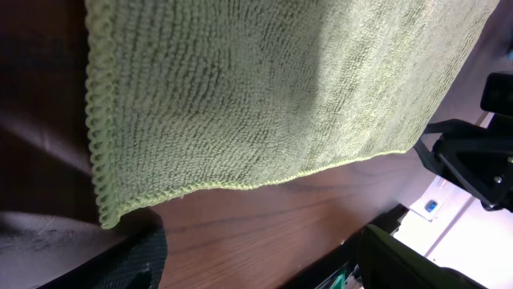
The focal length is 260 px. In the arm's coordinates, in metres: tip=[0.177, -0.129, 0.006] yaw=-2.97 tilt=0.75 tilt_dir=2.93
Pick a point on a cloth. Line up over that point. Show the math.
Cloth: at (252, 93)
Going straight down, the gripper lands at: (216, 194)
Offset right in the image ≈ 0.016 m
Offset up in the image ≈ 0.044 m
Image right, in the arm's axes = (cos(yaw), sin(yaw)) = (cos(-2.97), sin(-2.97)) = (-0.985, -0.171)
Image up, in the arm's axes = (-sin(yaw), cos(yaw)) = (0.171, -0.985)
Move = offset right * image right + offset up * image up = 0.016 * (-0.985, -0.171) + 0.044 * (0.171, -0.985) = (-0.008, -0.046) m
Target = tip + move = (0.177, -0.129) + (-0.008, -0.046) = (0.169, -0.175) m
Distance to move = sqrt((-0.008)^2 + (-0.046)^2) = 0.047 m
Lined up already (within 0.02 m)? 0.047 >= 0.02, so no
